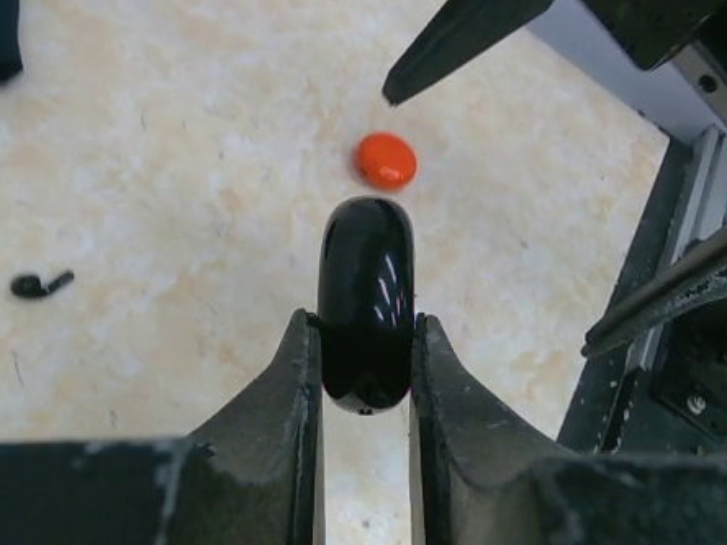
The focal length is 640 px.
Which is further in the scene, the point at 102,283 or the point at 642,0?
the point at 102,283

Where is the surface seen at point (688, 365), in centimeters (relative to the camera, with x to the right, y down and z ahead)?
(25.8, 7.4, 50.6)

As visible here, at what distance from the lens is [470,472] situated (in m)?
0.069

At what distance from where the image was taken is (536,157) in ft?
1.923

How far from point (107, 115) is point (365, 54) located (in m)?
0.239

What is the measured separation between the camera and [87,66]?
44.6 cm

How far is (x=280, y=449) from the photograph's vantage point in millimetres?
79

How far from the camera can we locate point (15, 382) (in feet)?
1.085

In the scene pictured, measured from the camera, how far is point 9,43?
15.79 inches

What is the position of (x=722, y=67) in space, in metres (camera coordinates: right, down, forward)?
(0.106, -0.060, 0.184)

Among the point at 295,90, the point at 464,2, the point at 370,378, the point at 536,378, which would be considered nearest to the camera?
the point at 370,378

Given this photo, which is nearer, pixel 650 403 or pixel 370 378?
pixel 370 378

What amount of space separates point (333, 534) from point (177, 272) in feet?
0.584

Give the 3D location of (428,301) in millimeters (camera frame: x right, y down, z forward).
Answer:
(46, 21, 457)

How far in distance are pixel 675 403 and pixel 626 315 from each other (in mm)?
376

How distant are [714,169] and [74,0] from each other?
0.648 meters

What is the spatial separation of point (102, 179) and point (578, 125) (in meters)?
0.457

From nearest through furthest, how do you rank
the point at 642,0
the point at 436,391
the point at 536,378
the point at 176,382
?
the point at 436,391 < the point at 642,0 < the point at 176,382 < the point at 536,378

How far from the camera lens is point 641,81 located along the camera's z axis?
72.8 centimetres

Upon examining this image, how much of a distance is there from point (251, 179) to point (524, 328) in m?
0.228

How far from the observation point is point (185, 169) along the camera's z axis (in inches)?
17.12

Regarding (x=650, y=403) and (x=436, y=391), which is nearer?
(x=436, y=391)

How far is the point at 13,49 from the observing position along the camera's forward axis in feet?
1.317
